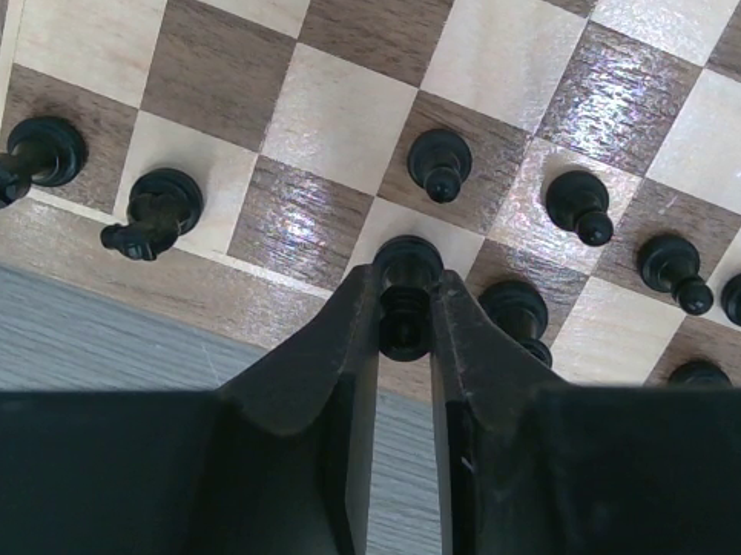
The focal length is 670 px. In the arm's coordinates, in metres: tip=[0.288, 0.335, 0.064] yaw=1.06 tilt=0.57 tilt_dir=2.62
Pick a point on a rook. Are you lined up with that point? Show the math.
Rook: pixel (49, 152)
Where the gripper would land: (402, 253)
Error right in the image ≈ -0.082 m
Error up in the image ≈ 0.027 m
Image right, in the arm's axes = (cos(yaw), sin(yaw)) = (cos(1.06), sin(1.06)) = (0.489, 0.872)
Image up, in the arm's axes = (-sin(yaw), cos(yaw)) = (-0.872, 0.489)
Move = error right · image right + error up · image up = -0.082 · (0.489, 0.872) + 0.027 · (-0.872, 0.489) = (-0.064, -0.058) m
Target = tip + move = (0.288, 0.335) + (-0.064, -0.058) = (0.224, 0.277) m
Distance to move = √((-0.064)² + (-0.058)²) = 0.086 m
Lined up (within 0.02 m)? 0.086 ≥ 0.02, so no
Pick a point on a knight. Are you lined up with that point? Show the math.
Knight: pixel (157, 206)
Where the gripper would land: (402, 253)
Error right in the image ≈ -0.057 m
Error up in the image ≈ 0.015 m
Image right, in the arm's axes = (cos(yaw), sin(yaw)) = (cos(1.06), sin(1.06)) = (0.489, 0.872)
Image up, in the arm's axes = (-sin(yaw), cos(yaw)) = (-0.872, 0.489)
Move = error right · image right + error up · image up = -0.057 · (0.489, 0.872) + 0.015 · (-0.872, 0.489) = (-0.041, -0.042) m
Target = tip + move = (0.288, 0.335) + (-0.041, -0.042) = (0.247, 0.293) m
Distance to move = √((-0.041)² + (-0.042)²) = 0.059 m
Lined up (within 0.02 m)? 0.059 ≥ 0.02, so no
